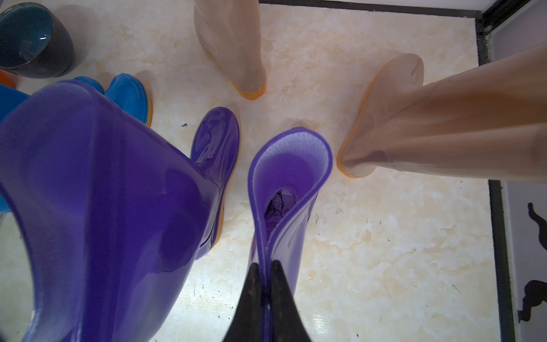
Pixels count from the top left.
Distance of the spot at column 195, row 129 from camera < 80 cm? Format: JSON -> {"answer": true}
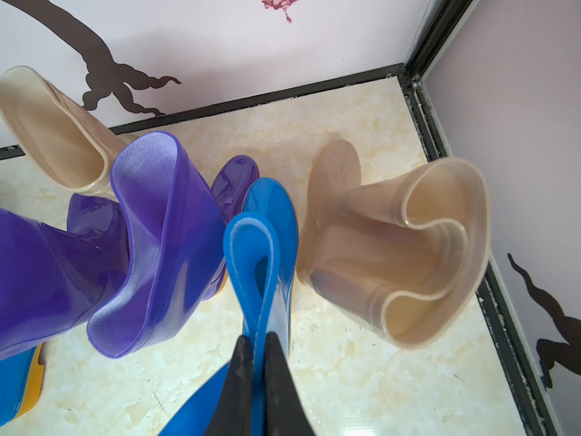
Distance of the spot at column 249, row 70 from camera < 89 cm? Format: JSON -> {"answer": true}
